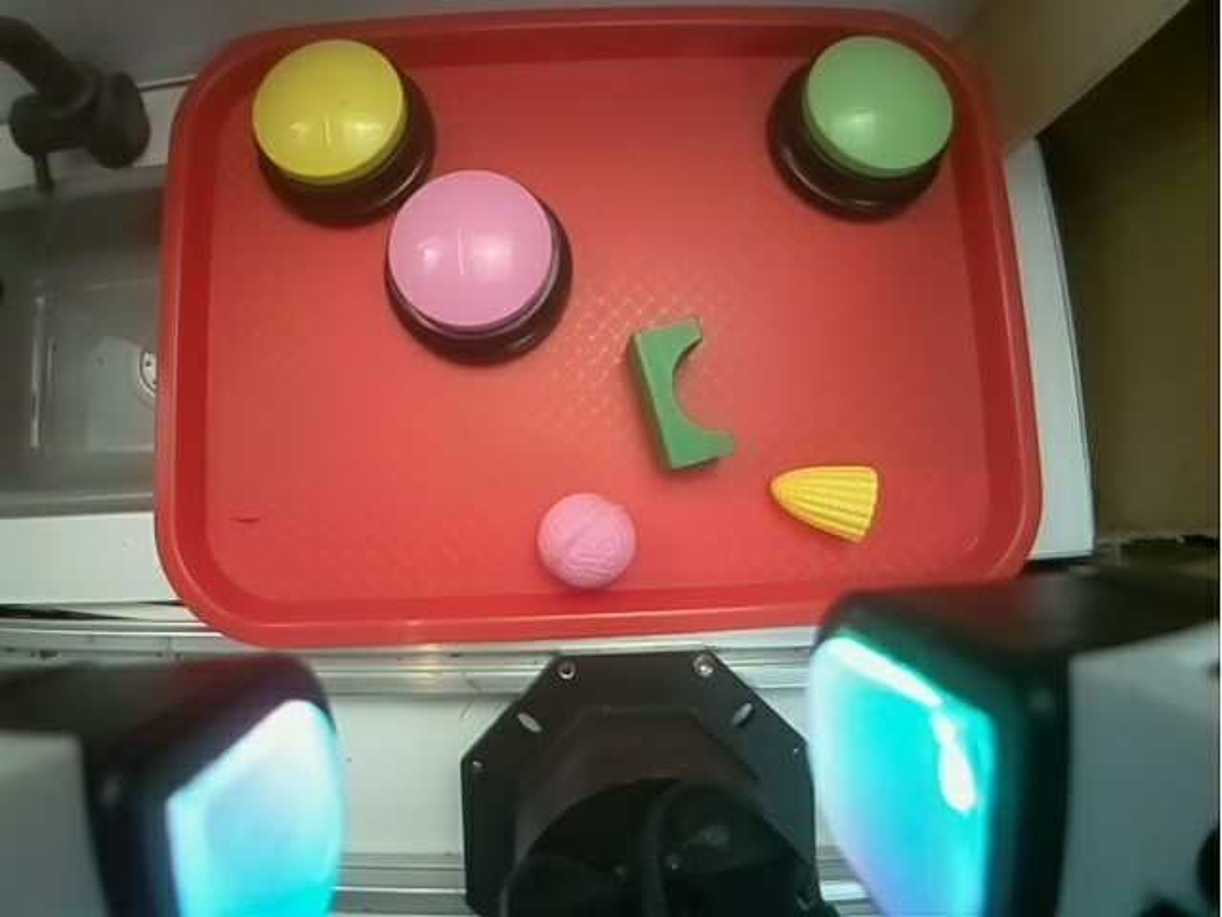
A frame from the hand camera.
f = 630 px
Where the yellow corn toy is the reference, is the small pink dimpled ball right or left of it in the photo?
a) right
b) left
b
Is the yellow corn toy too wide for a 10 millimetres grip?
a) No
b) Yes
b
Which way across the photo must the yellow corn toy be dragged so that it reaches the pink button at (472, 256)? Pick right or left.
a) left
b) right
a
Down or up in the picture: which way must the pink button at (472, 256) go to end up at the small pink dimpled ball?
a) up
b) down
b
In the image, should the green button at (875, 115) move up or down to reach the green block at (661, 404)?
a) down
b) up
a
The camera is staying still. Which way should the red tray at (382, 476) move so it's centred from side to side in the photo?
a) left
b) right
b
